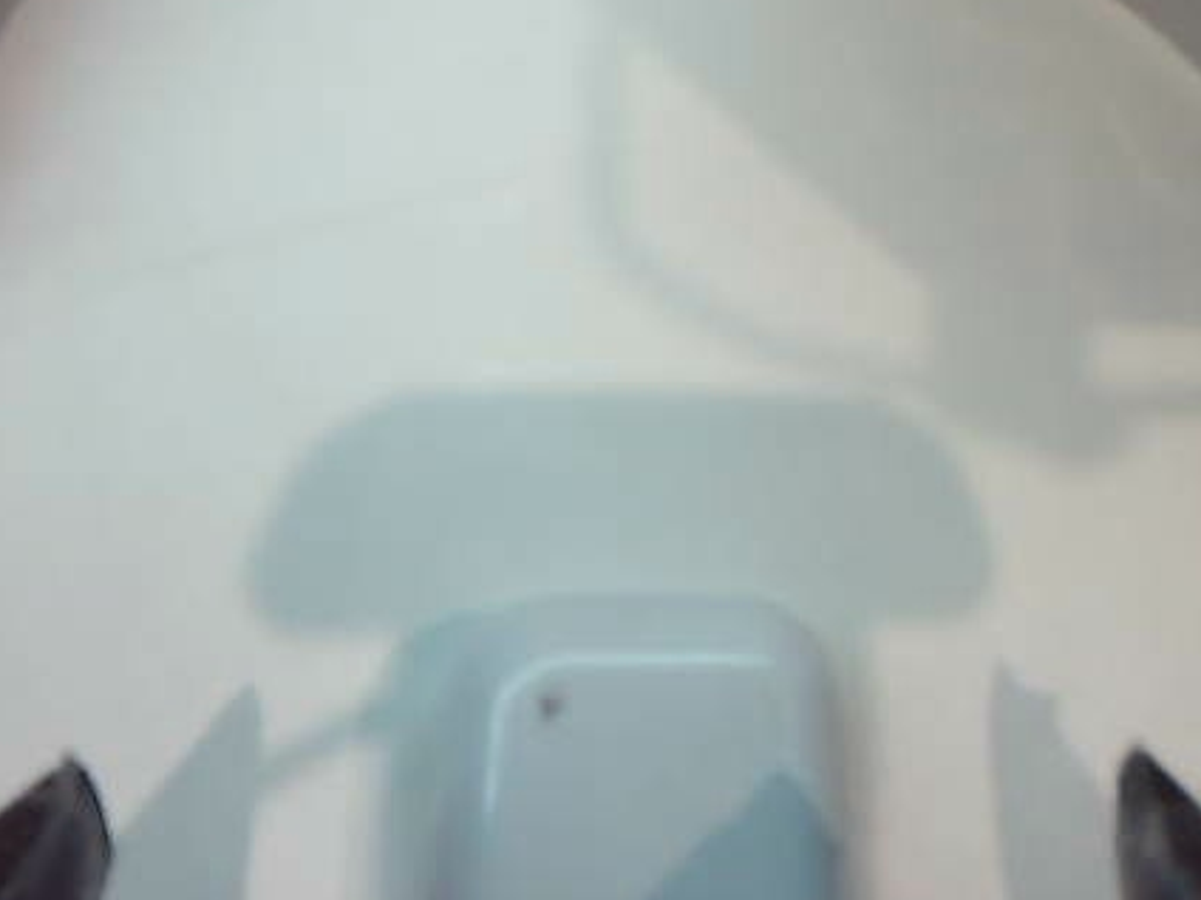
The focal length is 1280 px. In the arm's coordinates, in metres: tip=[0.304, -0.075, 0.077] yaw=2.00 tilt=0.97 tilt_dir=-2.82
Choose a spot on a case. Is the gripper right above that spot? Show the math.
Case: pixel (627, 774)
Where the gripper would land: (577, 837)
Error right in the image ≈ 0.005 m
Error up in the image ≈ 0.006 m
Image right, in the arm's axes = (cos(yaw), sin(yaw)) = (cos(2.00), sin(2.00)) = (-0.416, 0.909)
Image up, in the arm's axes = (-sin(yaw), cos(yaw)) = (-0.909, -0.416)
Move = error right * image right + error up * image up = 0.005 * (-0.416, 0.909) + 0.006 * (-0.909, -0.416) = (-0.008, 0.002) m
Target = tip + move = (0.304, -0.075) + (-0.008, 0.002) = (0.296, -0.073) m
Distance to move = sqrt((-0.008)^2 + 0.002^2) = 0.008 m
Lined up (within 0.02 m)? 0.008 < 0.02, so yes
